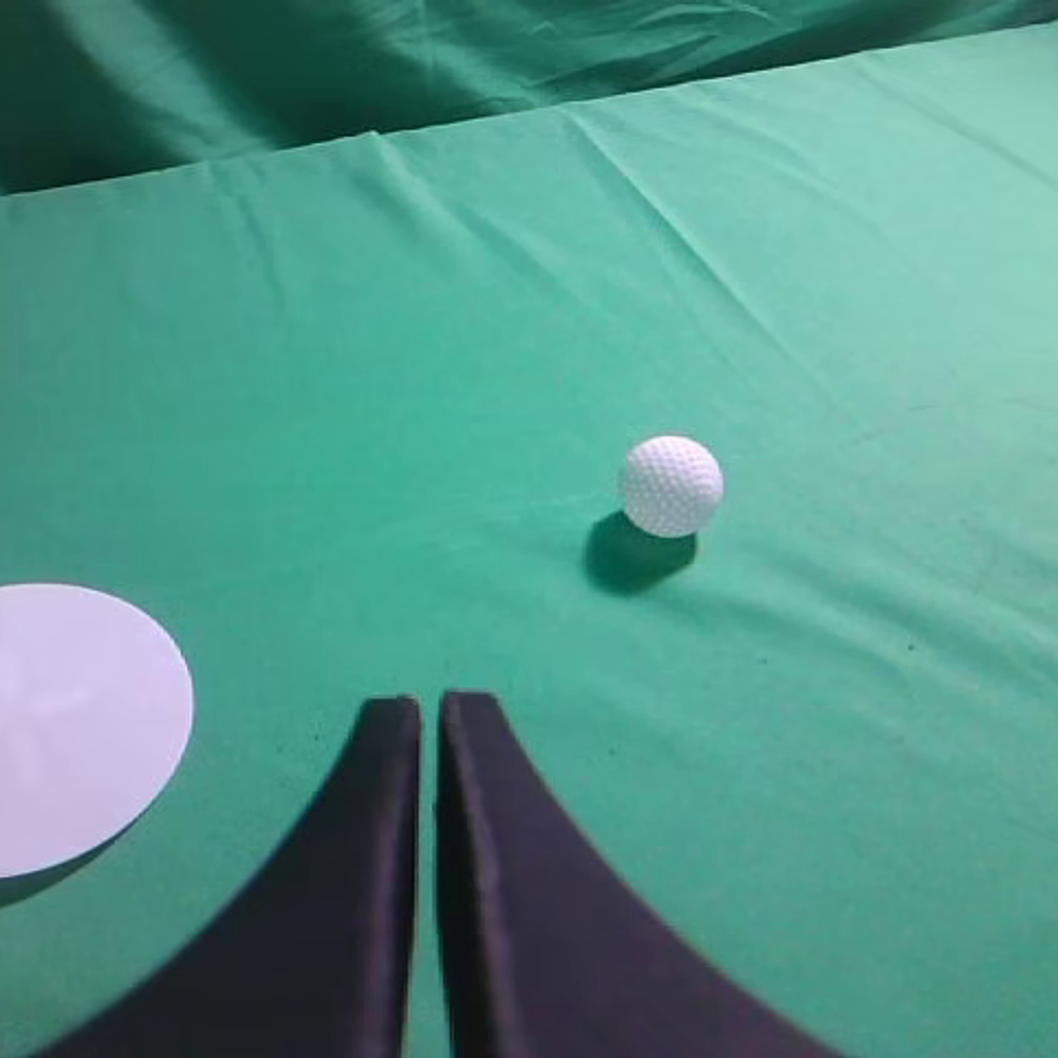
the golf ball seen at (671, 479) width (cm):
4
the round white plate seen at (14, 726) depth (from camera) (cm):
37
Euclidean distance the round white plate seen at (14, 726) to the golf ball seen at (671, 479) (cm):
25
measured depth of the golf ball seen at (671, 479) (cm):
41
